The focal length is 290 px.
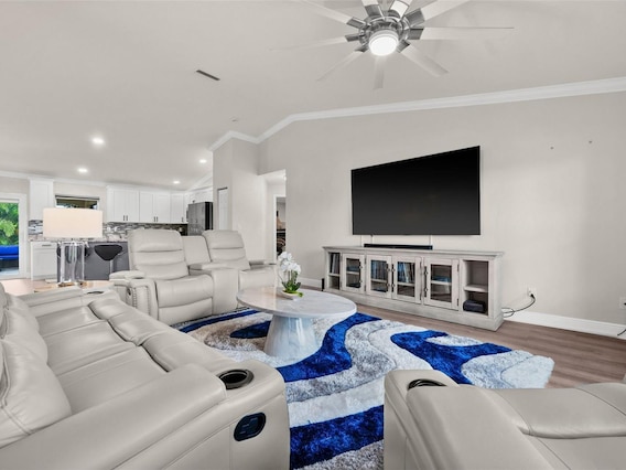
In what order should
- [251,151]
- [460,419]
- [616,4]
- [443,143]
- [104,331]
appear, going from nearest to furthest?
[460,419], [104,331], [616,4], [443,143], [251,151]

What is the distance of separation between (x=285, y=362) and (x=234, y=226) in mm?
3869

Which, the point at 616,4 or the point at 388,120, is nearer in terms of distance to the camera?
the point at 616,4

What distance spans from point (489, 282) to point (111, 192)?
365 inches

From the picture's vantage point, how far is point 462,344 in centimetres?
241

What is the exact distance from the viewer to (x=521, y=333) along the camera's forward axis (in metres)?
2.78

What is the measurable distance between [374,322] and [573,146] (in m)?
2.67

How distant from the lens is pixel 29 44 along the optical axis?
2841 mm

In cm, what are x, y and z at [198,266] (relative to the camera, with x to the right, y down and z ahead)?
(-129, 35, 334)

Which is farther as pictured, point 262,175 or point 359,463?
point 262,175

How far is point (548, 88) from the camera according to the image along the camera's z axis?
300 cm

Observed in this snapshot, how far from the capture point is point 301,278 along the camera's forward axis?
16.6 feet

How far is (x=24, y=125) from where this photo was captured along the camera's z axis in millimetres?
4637

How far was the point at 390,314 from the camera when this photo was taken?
3.35 m

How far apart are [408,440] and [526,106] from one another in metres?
3.72

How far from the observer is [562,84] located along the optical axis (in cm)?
292

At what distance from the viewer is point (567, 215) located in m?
2.91

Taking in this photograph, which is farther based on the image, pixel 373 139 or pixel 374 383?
pixel 373 139

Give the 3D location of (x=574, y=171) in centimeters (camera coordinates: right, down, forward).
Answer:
(262, -63, 289)

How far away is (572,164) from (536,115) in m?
0.65

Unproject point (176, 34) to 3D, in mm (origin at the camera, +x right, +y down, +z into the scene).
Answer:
(-1270, -1870, 2756)

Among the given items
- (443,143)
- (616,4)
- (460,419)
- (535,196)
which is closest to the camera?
(460,419)

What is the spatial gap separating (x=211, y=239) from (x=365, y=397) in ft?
9.40
